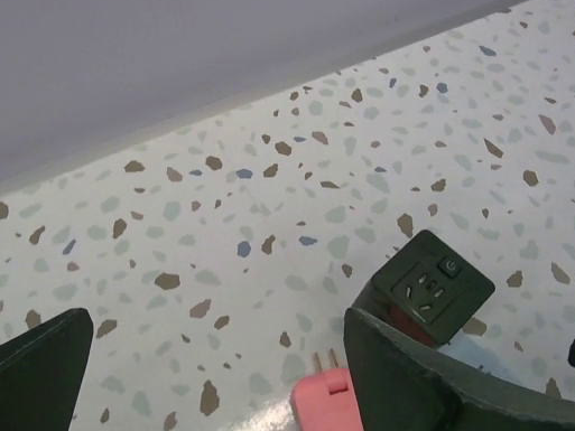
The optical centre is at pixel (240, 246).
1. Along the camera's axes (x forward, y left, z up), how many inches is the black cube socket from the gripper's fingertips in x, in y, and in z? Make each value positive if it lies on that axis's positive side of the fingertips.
[4.9, -5.0, -0.1]
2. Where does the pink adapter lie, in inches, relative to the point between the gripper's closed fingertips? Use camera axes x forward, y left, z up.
[6.4, -2.7, -3.3]
